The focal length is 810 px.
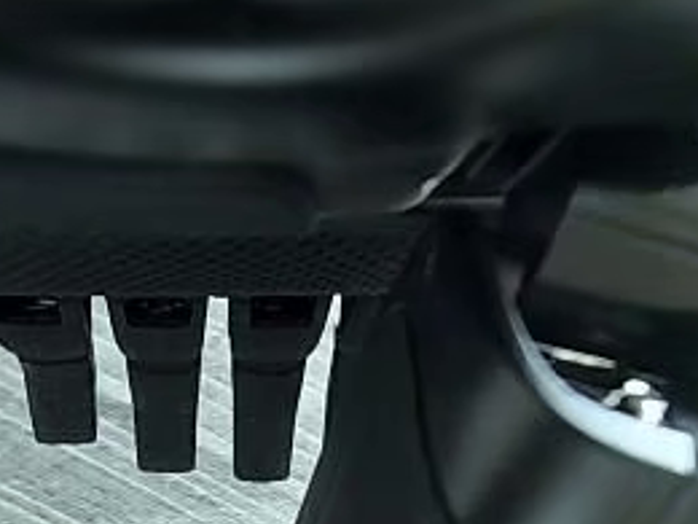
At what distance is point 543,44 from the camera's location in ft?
0.172

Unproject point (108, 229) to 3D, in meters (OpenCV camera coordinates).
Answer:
(-0.019, -0.003, 0.064)

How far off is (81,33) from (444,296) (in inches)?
1.29

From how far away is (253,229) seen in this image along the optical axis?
0.208 feet

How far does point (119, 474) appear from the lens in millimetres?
546

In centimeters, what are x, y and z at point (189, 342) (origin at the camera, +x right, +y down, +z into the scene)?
(-2.8, 1.4, 14.0)

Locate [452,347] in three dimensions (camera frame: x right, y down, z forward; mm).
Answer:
(8, 7, 64)

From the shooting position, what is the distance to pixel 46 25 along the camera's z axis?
4.9 centimetres

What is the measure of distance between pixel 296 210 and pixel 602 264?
0.87 inches

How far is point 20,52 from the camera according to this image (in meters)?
0.049

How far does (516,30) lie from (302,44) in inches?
0.48

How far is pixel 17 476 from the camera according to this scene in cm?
51.5

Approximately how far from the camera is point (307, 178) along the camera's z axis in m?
0.058

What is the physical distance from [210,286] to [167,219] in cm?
3.1

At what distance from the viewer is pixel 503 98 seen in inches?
2.16

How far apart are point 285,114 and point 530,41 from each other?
1.4 cm

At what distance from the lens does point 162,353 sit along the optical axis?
0.144 m
